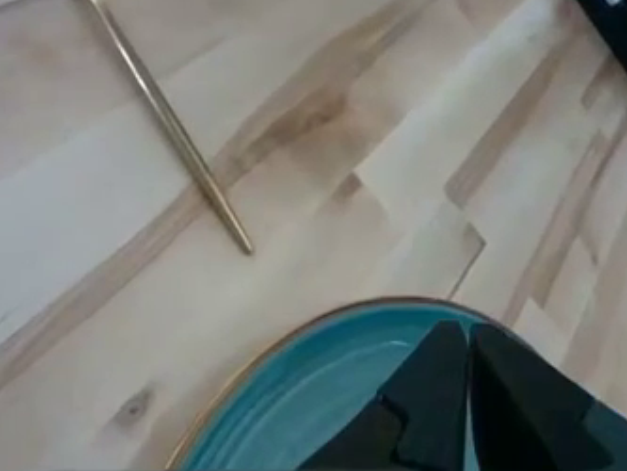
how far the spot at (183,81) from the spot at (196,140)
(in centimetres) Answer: ~2.8 centimetres
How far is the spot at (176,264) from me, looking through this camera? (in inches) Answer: ~10.2 inches
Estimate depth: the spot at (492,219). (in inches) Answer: ~14.3 inches
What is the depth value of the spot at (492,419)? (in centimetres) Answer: ~8.1 centimetres
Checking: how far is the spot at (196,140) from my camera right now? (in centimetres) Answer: ~28.1 centimetres
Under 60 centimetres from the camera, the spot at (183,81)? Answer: yes
